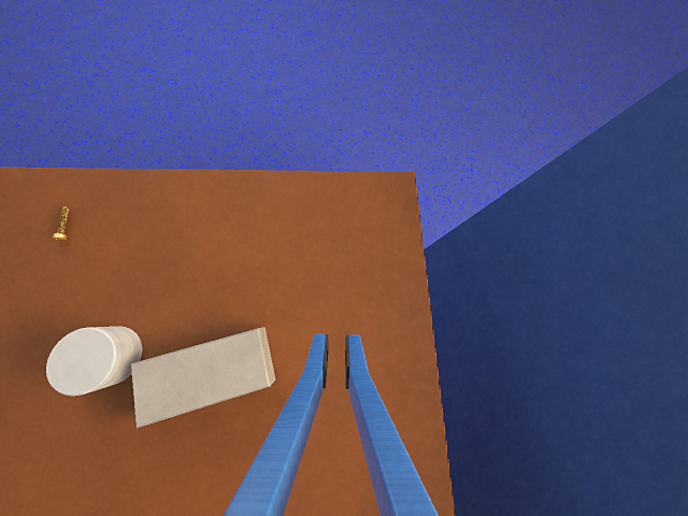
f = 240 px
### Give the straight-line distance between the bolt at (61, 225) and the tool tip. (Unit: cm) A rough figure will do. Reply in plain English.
The bolt at (61, 225) is located 33 cm from the end effector's fingertips.

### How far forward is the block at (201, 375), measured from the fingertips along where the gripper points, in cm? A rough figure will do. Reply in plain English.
To be level with the block at (201, 375), the gripper must still advance 6 cm.

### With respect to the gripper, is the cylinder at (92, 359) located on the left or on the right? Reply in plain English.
The cylinder at (92, 359) lies to the gripper's left.

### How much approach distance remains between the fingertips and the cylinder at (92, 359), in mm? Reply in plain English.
The axial distance from the jaws to the cylinder at (92, 359) is 55 mm.

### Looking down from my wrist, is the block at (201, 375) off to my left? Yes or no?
yes

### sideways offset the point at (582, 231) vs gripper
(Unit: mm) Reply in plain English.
The side-to-side move that centers the gripper on the point at (582, 231) is 284 mm right.

